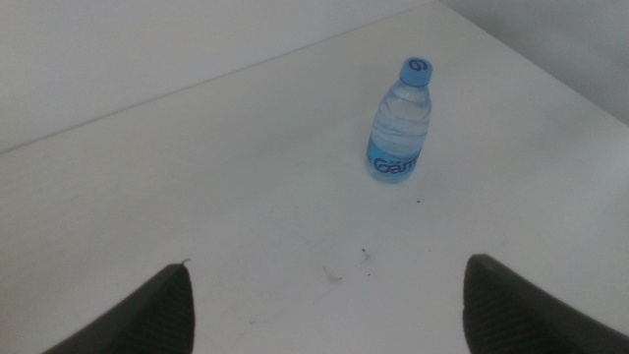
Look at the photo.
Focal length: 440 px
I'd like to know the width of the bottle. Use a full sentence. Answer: Side to side, the width of the bottle is about 58 mm.
